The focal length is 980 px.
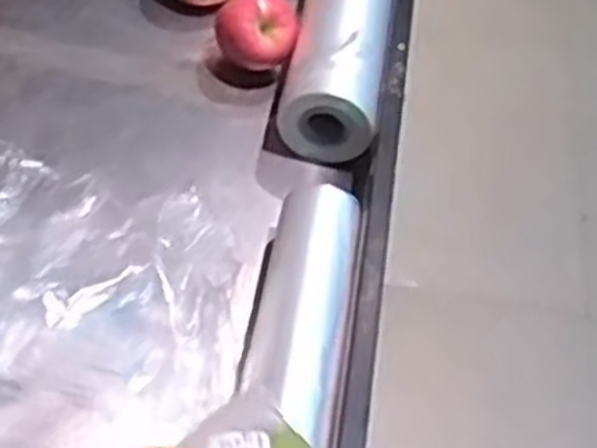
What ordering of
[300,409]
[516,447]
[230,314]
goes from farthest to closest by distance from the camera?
[516,447]
[230,314]
[300,409]

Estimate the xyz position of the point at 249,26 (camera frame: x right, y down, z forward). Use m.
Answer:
(-0.047, -0.189, 0.928)

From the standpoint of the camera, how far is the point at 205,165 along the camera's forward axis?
0.90m

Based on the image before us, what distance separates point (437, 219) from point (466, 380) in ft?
0.93

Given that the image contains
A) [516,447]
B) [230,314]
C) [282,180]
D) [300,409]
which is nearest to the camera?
[300,409]

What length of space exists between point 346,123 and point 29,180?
0.28 m

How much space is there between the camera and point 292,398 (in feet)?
2.28

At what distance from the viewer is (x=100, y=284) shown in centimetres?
68.8

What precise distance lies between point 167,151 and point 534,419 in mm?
1047

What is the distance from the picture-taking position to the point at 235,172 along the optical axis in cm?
89.5

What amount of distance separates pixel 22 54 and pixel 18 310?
1.043 feet

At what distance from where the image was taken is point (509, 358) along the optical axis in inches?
67.92

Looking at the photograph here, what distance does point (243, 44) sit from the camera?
3.088 ft

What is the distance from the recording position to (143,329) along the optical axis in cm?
73.1

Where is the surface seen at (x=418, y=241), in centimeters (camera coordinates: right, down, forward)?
(21.0, 3.0, 173.2)

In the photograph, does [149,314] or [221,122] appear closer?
[149,314]

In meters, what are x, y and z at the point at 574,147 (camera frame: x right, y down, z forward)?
(0.565, -0.158, 2.001)

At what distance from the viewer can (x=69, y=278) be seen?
0.70 metres

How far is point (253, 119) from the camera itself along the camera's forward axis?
0.94m

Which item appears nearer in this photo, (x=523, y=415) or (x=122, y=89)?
(x=122, y=89)

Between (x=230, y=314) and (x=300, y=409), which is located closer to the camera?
(x=300, y=409)

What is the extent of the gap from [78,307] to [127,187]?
0.22m

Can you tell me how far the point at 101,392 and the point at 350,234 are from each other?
9.01 inches
